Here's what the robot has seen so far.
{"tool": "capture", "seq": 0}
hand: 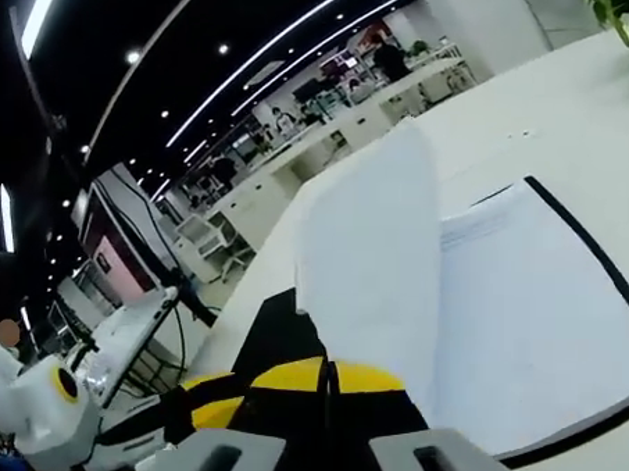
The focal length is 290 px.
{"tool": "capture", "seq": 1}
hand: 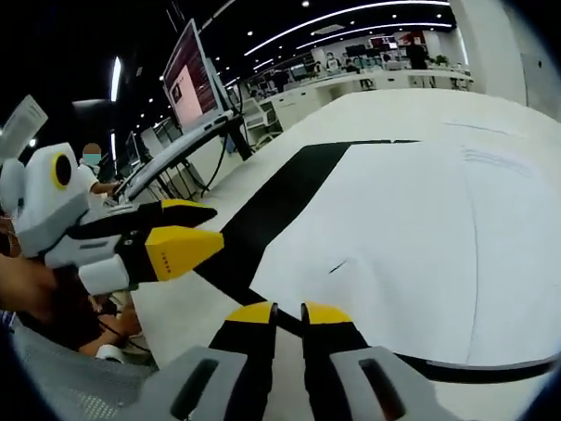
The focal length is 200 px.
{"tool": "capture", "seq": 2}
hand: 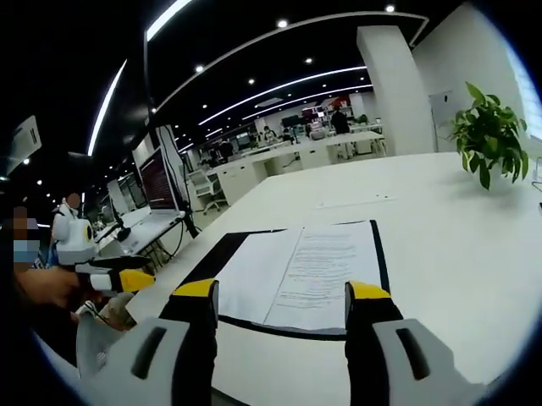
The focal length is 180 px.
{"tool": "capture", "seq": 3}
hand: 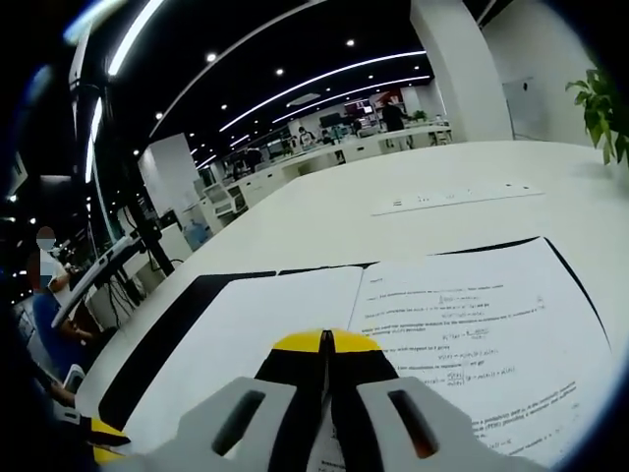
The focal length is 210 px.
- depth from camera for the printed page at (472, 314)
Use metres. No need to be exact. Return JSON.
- {"estimate_m": 0.1}
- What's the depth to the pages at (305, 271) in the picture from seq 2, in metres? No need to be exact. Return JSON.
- {"estimate_m": 0.3}
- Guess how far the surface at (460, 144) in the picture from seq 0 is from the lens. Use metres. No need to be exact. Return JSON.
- {"estimate_m": 0.5}
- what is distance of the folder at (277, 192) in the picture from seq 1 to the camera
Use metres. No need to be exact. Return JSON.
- {"estimate_m": 0.3}
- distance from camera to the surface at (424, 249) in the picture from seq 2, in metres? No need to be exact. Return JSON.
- {"estimate_m": 0.3}
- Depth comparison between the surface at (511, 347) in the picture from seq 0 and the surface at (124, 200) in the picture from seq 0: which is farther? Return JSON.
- {"estimate": "surface at (124, 200) in the picture from seq 0"}
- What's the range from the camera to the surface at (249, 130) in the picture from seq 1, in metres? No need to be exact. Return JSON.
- {"estimate_m": 3.1}
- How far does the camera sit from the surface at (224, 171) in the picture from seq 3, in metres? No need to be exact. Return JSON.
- {"estimate_m": 5.0}
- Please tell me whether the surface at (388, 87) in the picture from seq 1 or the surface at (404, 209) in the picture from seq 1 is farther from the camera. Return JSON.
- {"estimate": "surface at (388, 87) in the picture from seq 1"}
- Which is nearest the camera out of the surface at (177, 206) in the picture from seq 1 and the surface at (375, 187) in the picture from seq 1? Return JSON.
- {"estimate": "surface at (177, 206) in the picture from seq 1"}
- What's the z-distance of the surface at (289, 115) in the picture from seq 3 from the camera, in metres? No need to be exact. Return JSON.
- {"estimate_m": 5.2}
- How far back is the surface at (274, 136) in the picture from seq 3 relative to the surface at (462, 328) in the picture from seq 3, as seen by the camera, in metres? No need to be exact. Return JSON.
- {"estimate_m": 5.1}
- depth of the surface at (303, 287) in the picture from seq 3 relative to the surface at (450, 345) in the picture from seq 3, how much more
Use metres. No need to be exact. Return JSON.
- {"estimate_m": 0.1}
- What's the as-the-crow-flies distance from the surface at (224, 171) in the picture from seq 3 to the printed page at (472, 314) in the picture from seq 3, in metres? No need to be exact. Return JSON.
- {"estimate_m": 5.9}
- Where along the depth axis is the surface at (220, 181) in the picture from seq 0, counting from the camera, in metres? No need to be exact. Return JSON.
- {"estimate_m": 5.0}
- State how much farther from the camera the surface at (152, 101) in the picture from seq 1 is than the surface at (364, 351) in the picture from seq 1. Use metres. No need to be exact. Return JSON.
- {"estimate_m": 3.8}
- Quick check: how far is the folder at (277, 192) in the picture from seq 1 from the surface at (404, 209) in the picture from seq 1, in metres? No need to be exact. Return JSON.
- {"estimate_m": 0.2}
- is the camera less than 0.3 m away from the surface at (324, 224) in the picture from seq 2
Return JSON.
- {"estimate": false}
